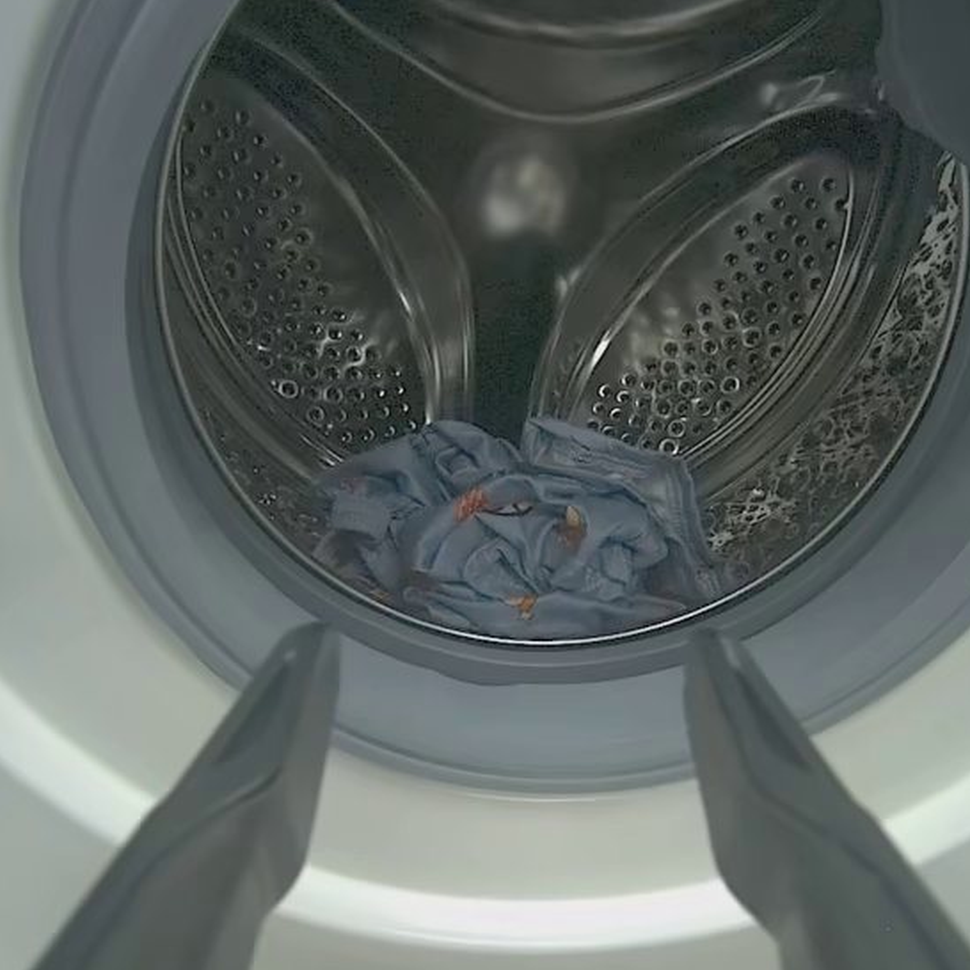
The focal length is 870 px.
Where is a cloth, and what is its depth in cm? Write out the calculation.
Position in the image: (526, 544)
Opposite edges: (326, 534), (703, 526)
Span in the image = √((703 − 326)² + (534 − 526)²) = 377 px
Physical span ≈ 19.0 cm
Depth = focal length × physical span / span in the image = 870 × 19.0 / 377 = 43.8 cm
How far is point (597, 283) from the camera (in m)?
0.622
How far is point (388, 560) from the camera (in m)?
0.425
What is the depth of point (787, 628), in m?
0.372
